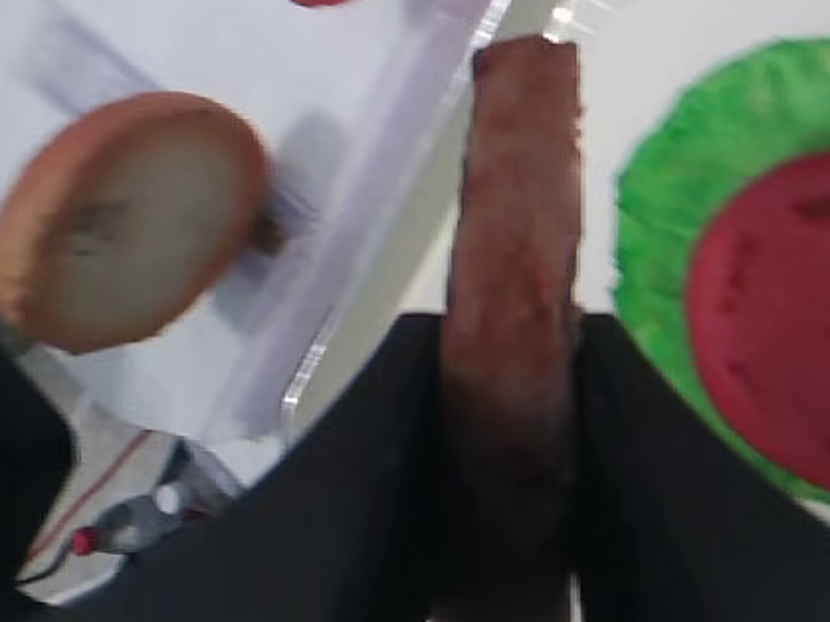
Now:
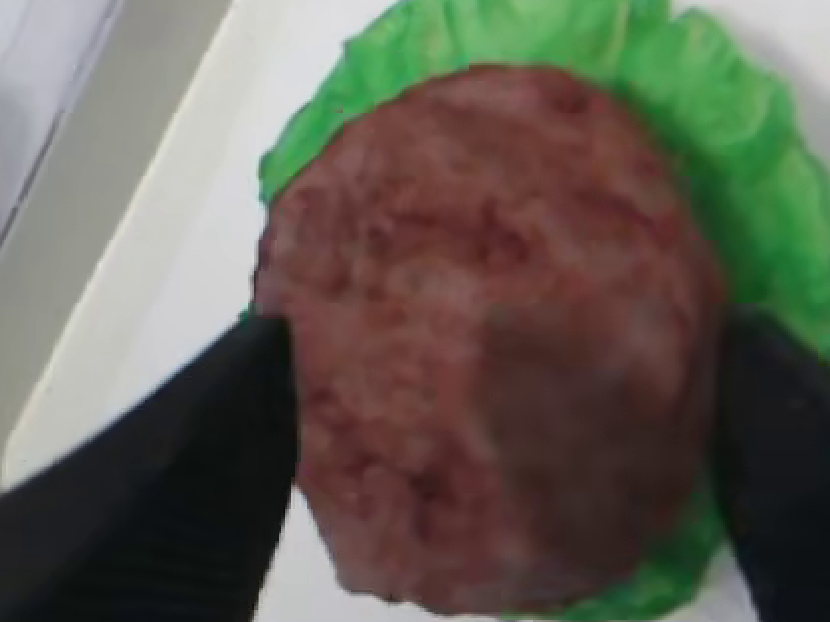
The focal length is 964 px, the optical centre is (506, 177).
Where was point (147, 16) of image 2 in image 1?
hidden
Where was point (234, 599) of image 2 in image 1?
on the gripper
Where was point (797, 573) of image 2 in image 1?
on the gripper
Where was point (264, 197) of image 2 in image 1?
[618, 204]
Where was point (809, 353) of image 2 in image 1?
on the gripper
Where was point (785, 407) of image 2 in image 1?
on the gripper
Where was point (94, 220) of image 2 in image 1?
[425, 220]
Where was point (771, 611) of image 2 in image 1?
on the gripper
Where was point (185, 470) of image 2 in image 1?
on the gripper
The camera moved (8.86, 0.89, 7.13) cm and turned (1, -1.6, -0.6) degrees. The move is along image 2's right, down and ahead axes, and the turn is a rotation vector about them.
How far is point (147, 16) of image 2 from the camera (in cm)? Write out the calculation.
Match in image 1: hidden, so can't triangulate
Depth ≈ 22.9 cm
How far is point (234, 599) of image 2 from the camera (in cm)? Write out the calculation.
Match in image 1: it moves with the camera, so can't triangulate
Depth ≈ 9.9 cm
